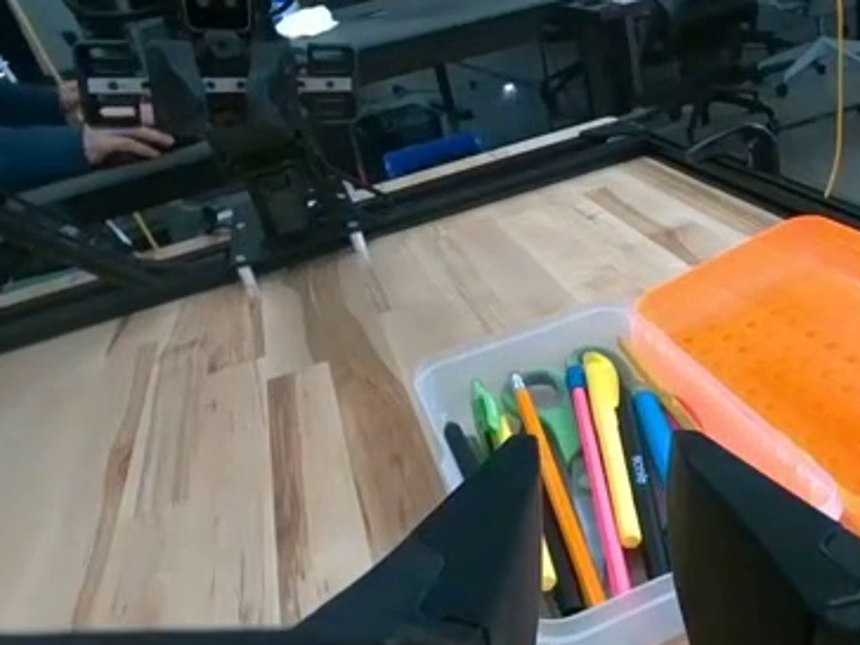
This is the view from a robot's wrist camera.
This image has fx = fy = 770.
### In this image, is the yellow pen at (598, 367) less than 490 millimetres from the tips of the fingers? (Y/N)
Y

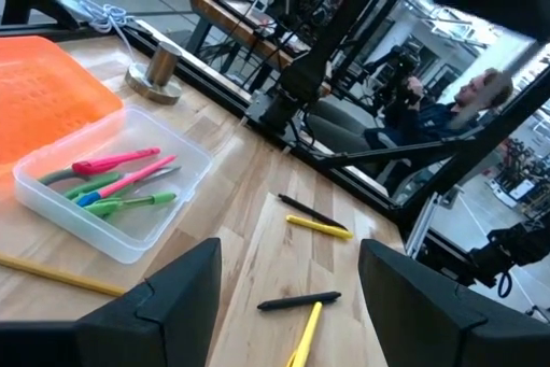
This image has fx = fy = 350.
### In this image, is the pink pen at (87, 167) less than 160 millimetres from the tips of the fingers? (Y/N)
N

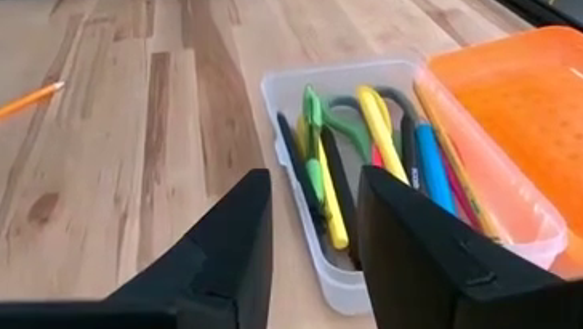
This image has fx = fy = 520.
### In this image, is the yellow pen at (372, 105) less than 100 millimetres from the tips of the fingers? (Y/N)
N

